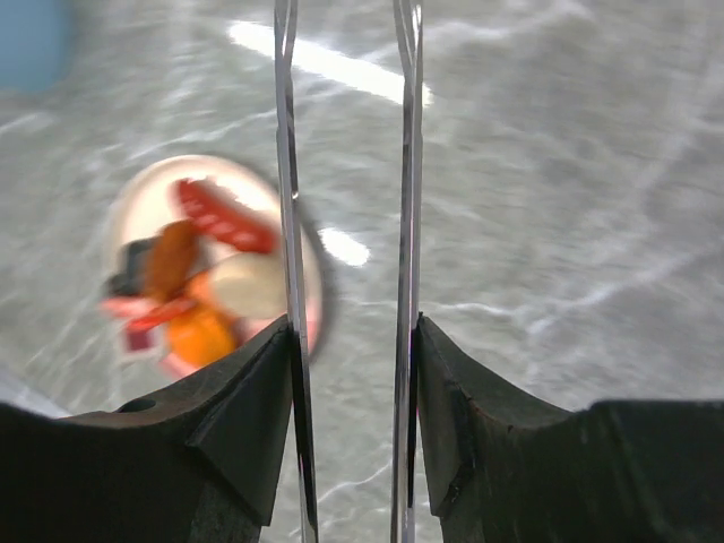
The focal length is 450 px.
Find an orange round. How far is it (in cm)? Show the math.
Position in the image: (199, 336)
Edges: (172, 350), (224, 324)
Span in the image = sqrt((224 - 172)^2 + (350 - 324)^2) = 58 px
Physical span ≈ 4.9 cm
Distance = focal length * physical span / span in the image = 450 * 4.9 / 58 = 38.0 cm
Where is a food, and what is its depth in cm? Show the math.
Position in the image: (217, 217)
Edges: (213, 236), (233, 203)
Span in the image = sqrt((233 - 213)^2 + (236 - 203)^2) = 39 px
Physical span ≈ 3.0 cm
Distance = focal length * physical span / span in the image = 450 * 3.0 / 39 = 34.6 cm
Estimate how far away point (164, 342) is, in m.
0.365
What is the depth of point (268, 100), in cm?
32.8
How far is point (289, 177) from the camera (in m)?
0.336
